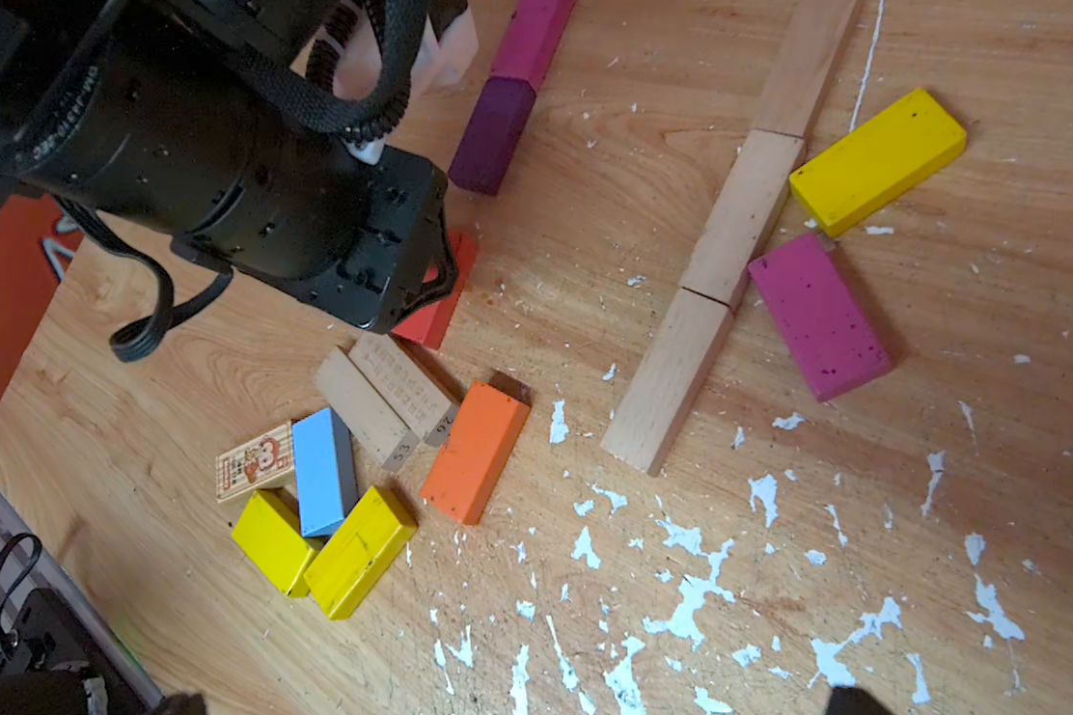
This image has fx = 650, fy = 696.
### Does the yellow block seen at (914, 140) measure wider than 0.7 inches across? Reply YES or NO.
YES

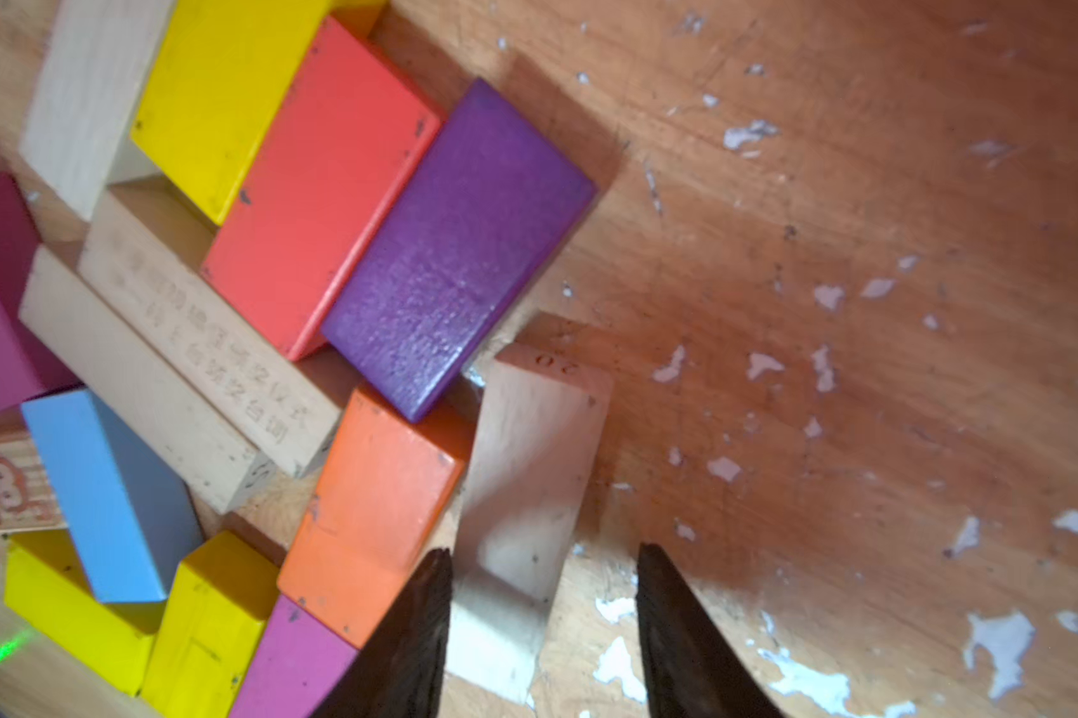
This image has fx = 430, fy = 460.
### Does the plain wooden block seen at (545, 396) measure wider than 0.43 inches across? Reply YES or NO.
YES

